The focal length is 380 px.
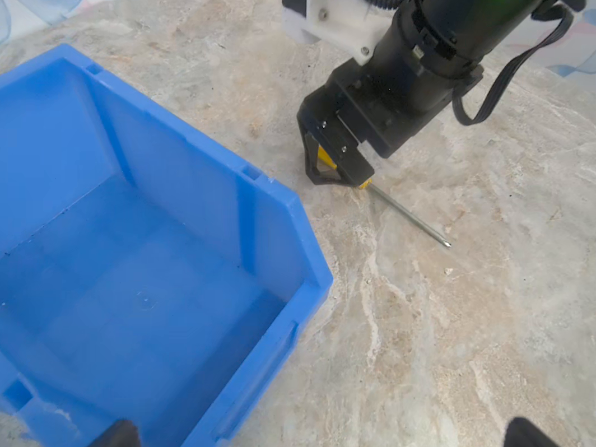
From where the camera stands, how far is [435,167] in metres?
0.395

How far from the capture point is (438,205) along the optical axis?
0.369 metres

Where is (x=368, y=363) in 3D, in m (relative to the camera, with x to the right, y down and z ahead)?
(0.055, 0.099, 0.285)

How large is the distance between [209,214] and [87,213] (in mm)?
121

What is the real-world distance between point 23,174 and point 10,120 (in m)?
0.041

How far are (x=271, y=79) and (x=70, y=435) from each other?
384 millimetres

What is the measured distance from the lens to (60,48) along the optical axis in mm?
273

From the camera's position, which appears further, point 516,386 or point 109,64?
point 109,64

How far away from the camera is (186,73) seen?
0.443 metres

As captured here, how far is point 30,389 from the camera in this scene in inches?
6.35

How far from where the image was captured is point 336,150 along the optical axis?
267 mm

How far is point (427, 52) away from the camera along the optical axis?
216 millimetres

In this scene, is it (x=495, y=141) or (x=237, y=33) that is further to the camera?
(x=237, y=33)

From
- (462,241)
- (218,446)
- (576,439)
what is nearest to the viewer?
(218,446)

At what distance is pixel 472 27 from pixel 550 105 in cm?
36.2

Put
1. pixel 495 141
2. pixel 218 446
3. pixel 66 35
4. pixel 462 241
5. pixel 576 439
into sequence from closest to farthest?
pixel 218 446 → pixel 576 439 → pixel 462 241 → pixel 495 141 → pixel 66 35

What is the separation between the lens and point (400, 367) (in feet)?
0.931

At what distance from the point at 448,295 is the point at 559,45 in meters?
0.465

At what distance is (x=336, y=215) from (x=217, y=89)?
0.202m

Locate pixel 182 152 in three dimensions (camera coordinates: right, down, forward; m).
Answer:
(-0.075, -0.043, 0.253)

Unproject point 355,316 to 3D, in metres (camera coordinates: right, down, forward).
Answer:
(0.048, 0.070, 0.303)

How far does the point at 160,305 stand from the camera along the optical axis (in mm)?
297

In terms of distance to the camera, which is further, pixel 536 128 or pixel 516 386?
pixel 536 128
